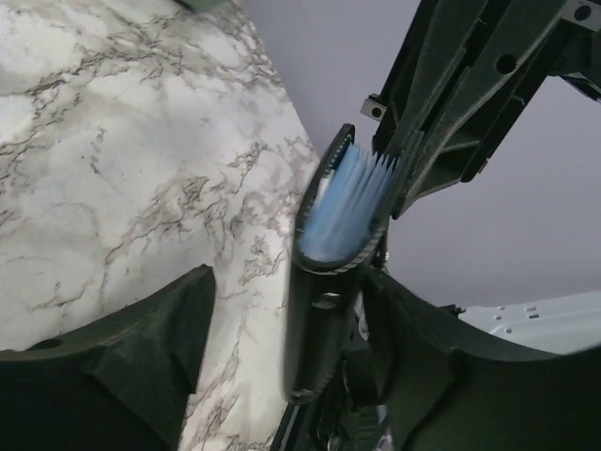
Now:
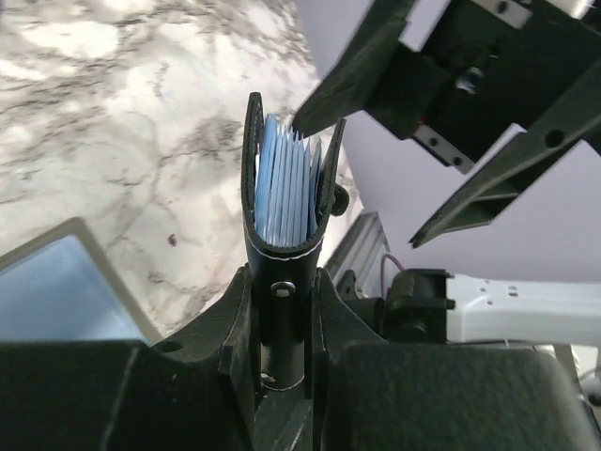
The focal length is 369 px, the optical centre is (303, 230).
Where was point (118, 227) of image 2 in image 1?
hidden
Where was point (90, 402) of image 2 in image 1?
on the gripper
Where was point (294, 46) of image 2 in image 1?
[259, 71]
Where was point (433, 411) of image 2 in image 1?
on the gripper
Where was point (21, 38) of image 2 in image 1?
out of view
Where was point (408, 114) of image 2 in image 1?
moved
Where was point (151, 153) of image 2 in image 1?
[94, 250]
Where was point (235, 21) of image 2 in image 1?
[186, 56]
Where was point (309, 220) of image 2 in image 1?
moved
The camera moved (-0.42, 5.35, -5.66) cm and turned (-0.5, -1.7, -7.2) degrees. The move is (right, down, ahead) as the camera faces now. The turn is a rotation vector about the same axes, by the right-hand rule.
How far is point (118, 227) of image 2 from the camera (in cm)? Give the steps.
Same point in image 1: hidden, so can't triangulate
Depth by eye ≈ 24.4 cm
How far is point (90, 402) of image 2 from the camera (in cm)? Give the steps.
Same point in image 1: it moves with the camera, so can't triangulate
Depth by eye ≈ 3.0 cm
